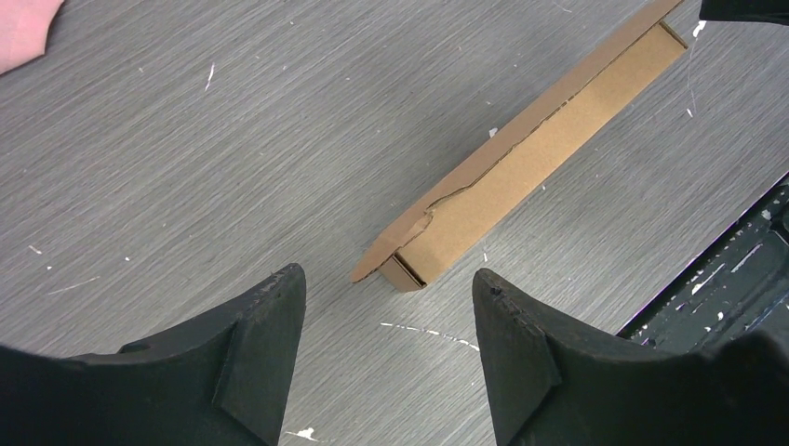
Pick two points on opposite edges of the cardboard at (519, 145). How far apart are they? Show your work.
Physical span ≈ 3.3 cm
Edges: (504, 127), (547, 176)
Span in the image = √((547 - 504)² + (176 - 127)²) = 65 px
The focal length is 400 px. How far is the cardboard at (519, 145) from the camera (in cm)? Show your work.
Distance = focal length · physical span / span in the image = 400 · 3.3 / 65 = 20.3 cm
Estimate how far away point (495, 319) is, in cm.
11.3
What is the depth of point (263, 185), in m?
0.321
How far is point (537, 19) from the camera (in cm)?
36.3
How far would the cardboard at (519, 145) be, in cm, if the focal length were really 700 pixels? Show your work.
Distance = focal length · physical span / span in the image = 700 · 3.3 / 65 = 35.5 cm
